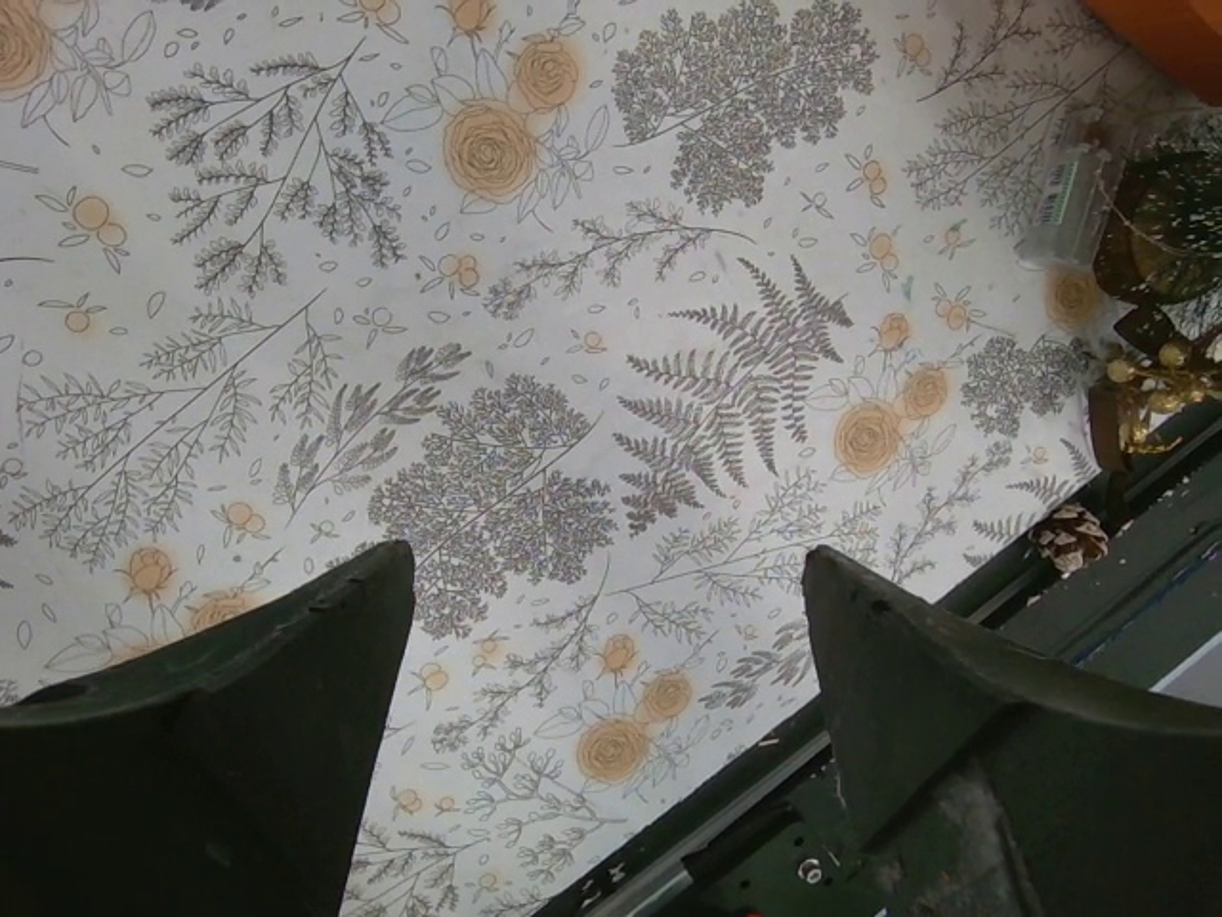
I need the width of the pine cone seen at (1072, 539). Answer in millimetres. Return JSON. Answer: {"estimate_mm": 36}
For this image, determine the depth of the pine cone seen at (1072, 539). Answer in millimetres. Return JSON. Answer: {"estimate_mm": 431}
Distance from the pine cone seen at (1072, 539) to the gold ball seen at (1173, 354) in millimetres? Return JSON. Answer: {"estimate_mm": 118}
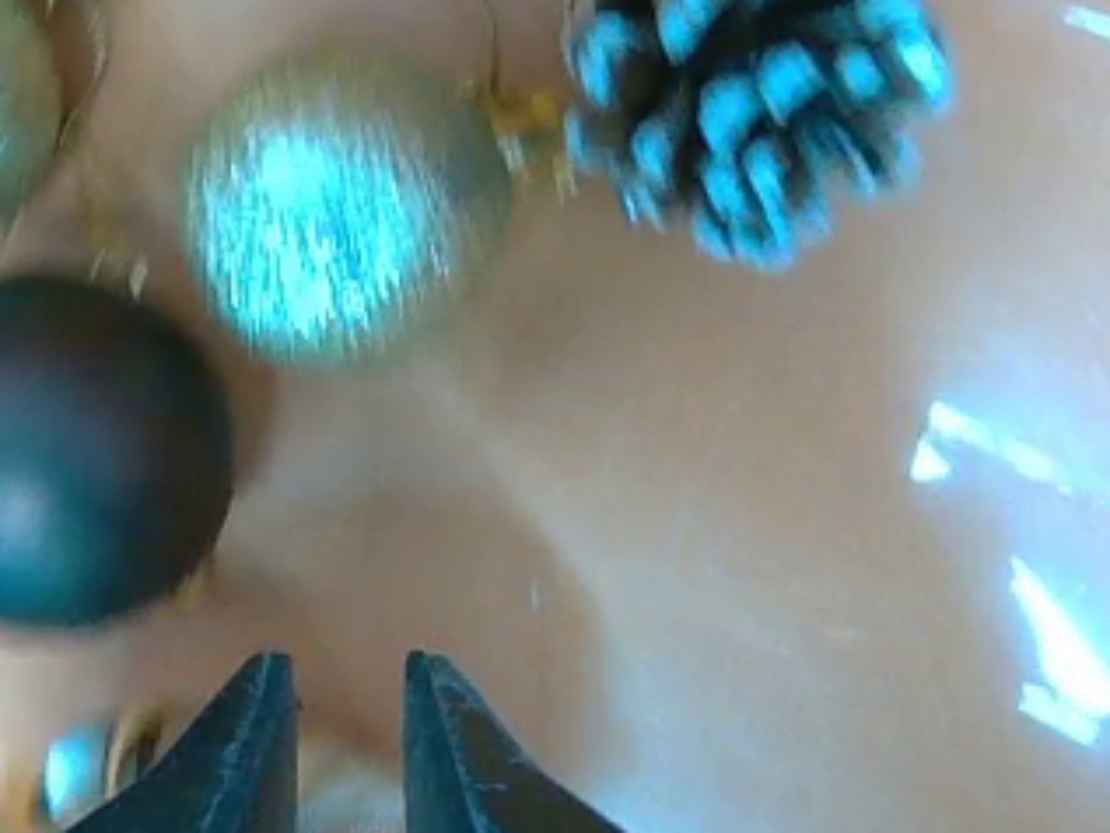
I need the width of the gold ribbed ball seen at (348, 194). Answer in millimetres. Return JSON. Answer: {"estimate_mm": 37}
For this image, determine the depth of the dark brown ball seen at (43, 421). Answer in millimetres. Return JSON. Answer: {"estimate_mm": 155}
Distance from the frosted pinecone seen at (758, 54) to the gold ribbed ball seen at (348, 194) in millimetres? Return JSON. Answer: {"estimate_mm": 43}
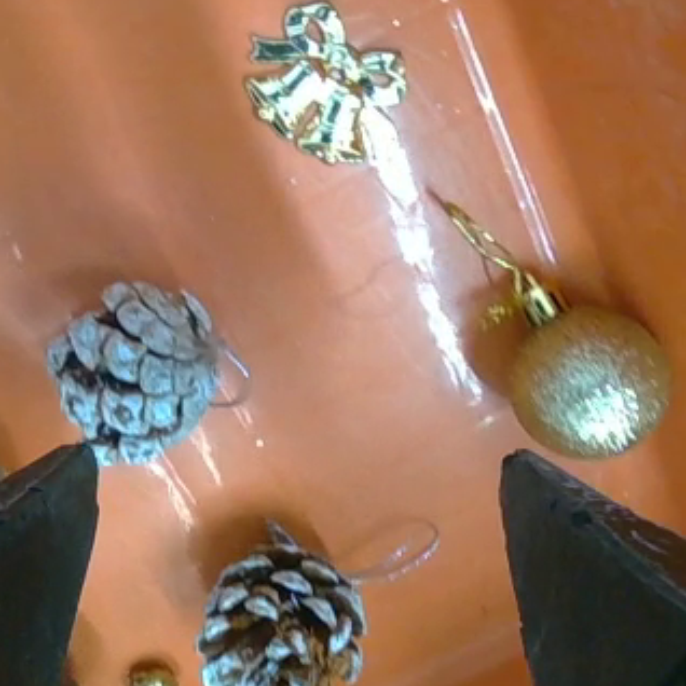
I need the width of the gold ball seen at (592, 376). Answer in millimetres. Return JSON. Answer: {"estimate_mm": 36}
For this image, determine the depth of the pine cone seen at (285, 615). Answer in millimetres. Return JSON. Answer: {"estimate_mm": 210}
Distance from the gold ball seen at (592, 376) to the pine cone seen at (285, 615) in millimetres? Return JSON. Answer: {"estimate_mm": 95}
